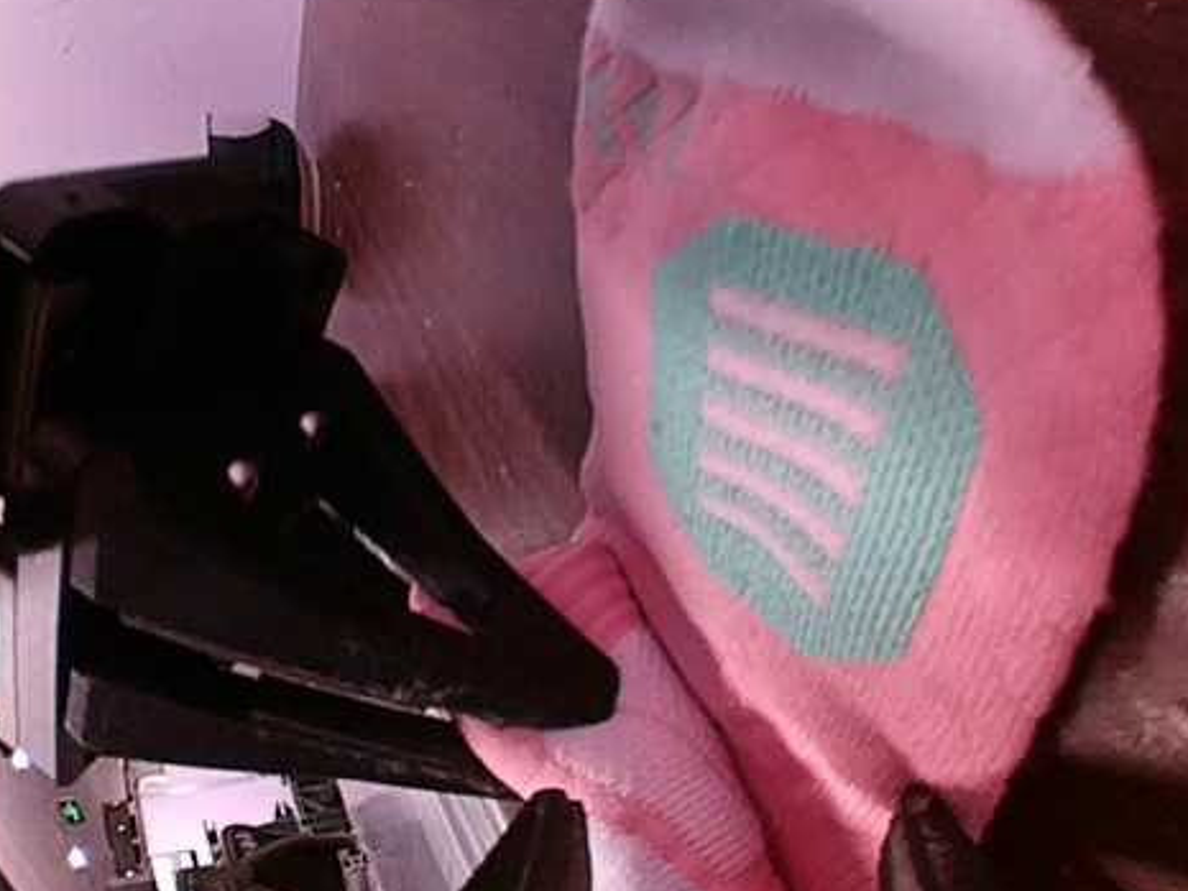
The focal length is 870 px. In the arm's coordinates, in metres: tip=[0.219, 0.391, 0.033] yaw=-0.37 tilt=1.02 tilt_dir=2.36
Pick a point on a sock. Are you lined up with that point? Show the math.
Sock: at (869, 274)
Where the gripper would land if lowered straight down: (832, 789)
Gap right in the image ≈ 0.011 m
Gap up in the image ≈ 0.063 m
Image right, in the arm's axes = (cos(yaw), sin(yaw)) = (cos(-0.37), sin(-0.37)) = (0.932, -0.362)
Image up, in the arm's axes = (-sin(yaw), cos(yaw)) = (0.362, 0.932)
Move = gap right × image right + gap up × image up = 0.011 × (0.932, -0.362) + 0.063 × (0.362, 0.932) = (0.033, 0.055) m
Target = tip + move = (0.219, 0.391) + (0.033, 0.055) = (0.252, 0.446) m
Distance to move = √(0.033² + 0.055²) = 0.064 m
Lined up (within 0.02 m)? 0.064 ≥ 0.02, so no
